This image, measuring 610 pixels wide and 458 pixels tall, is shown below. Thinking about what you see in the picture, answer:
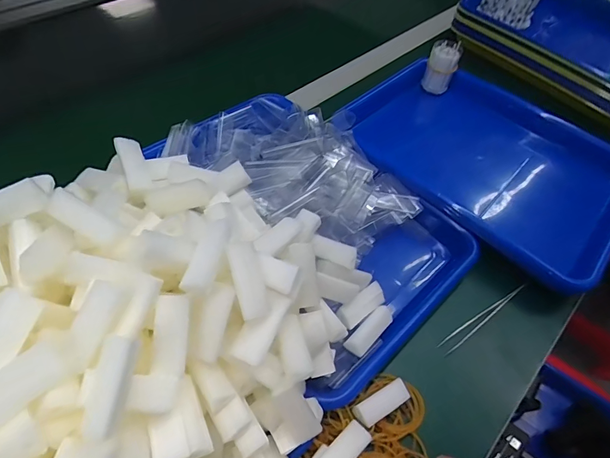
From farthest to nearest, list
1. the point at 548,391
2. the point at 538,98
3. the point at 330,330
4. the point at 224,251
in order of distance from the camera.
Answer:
the point at 538,98 → the point at 548,391 → the point at 330,330 → the point at 224,251

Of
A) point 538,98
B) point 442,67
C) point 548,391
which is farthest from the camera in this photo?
point 538,98

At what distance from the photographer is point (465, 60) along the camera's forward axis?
2.443 ft

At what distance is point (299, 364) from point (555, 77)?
0.677 meters

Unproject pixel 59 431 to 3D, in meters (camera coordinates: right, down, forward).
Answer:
(-0.120, 0.098, 0.195)

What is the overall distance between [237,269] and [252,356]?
53mm

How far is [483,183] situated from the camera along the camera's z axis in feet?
2.078

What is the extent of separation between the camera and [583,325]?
1089mm

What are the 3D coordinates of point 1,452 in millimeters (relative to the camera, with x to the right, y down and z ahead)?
(-135, 99, 179)

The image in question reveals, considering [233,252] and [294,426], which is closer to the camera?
[233,252]

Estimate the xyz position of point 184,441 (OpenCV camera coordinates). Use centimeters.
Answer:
(-6.3, 11.2, 21.2)

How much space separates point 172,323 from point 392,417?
20.9cm

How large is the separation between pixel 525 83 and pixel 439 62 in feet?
0.804

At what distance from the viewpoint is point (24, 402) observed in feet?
0.614

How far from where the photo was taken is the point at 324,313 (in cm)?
30.3

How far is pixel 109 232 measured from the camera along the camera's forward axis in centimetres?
25.0

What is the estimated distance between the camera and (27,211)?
239 millimetres

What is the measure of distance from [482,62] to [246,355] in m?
0.719

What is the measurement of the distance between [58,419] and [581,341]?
4.258ft

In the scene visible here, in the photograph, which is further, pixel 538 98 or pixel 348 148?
pixel 538 98

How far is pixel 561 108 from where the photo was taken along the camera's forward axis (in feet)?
2.231

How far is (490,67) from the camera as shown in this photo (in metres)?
0.729

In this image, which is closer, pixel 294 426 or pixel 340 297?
pixel 294 426
